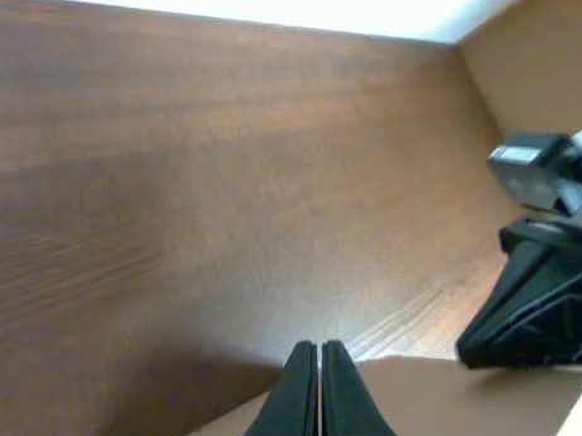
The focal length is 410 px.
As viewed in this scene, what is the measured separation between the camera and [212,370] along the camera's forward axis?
1.071 ft

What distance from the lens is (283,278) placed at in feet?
1.299

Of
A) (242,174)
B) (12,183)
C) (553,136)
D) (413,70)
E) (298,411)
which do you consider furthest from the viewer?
(413,70)

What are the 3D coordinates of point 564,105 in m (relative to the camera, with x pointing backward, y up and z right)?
(-0.772, 0.224, 0.546)

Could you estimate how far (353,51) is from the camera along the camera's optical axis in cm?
60.8

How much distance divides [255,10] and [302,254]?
294mm

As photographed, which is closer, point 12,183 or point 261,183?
point 12,183

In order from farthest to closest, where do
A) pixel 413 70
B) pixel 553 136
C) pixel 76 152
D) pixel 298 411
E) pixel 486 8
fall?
pixel 486 8 > pixel 413 70 > pixel 76 152 > pixel 553 136 > pixel 298 411

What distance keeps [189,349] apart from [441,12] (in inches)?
26.74

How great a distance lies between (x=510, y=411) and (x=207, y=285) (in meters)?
0.244

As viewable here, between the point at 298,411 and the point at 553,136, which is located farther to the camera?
the point at 553,136

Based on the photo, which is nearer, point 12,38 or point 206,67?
point 12,38

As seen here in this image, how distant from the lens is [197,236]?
0.360 meters

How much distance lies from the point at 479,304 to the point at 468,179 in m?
0.226

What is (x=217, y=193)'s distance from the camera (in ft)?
1.268

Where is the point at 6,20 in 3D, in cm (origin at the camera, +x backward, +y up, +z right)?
(-33.0, 15.2, -21.7)

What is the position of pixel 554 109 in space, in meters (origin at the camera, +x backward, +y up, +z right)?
(-0.785, 0.220, 0.533)

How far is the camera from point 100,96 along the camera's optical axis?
1.158ft

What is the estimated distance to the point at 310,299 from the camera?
40.5 centimetres

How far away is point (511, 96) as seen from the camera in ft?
2.731

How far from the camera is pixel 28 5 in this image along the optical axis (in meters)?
0.344

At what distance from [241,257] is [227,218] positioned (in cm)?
3.8

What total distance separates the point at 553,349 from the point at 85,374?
0.940ft
